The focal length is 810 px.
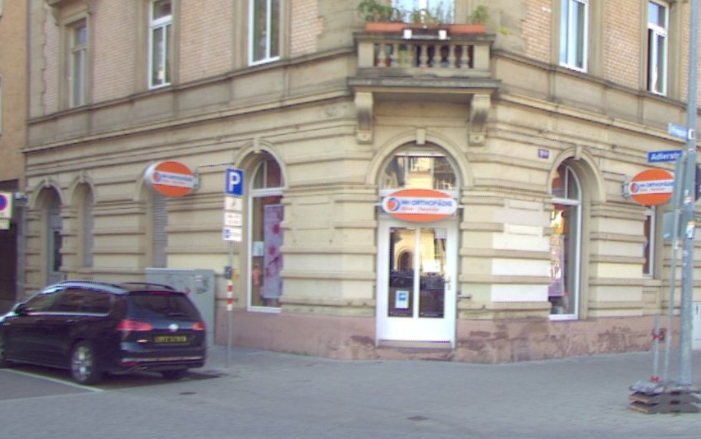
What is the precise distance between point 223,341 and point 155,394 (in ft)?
18.6

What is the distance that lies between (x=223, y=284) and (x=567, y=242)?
7.27m

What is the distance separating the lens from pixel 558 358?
564 inches

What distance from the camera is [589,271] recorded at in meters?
16.2

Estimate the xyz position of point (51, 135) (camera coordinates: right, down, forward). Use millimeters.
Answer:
(-7710, -2061, 21473)

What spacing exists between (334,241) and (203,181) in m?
3.99

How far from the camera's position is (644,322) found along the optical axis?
16.8 meters

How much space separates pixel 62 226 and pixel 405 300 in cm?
1047

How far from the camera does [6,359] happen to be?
13.3 meters

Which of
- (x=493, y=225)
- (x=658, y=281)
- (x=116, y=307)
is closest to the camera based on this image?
(x=116, y=307)

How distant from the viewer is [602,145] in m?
16.0

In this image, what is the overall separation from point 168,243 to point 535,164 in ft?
26.4

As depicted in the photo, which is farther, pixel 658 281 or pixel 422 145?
pixel 658 281

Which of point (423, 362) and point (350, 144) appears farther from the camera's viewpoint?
point (350, 144)

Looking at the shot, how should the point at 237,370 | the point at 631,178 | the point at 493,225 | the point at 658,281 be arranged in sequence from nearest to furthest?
the point at 237,370, the point at 493,225, the point at 631,178, the point at 658,281

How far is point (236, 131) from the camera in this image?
16.4m

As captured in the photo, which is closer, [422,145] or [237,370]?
[237,370]

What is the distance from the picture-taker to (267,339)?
1528 centimetres

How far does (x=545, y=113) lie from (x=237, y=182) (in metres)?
5.79

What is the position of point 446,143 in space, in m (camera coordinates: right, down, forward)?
(1.67, -1.26, 14.25)

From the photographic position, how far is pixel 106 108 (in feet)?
64.9

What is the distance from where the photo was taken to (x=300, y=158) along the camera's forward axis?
49.4 ft

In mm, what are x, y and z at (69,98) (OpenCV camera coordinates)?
(-7165, -2936, 21293)
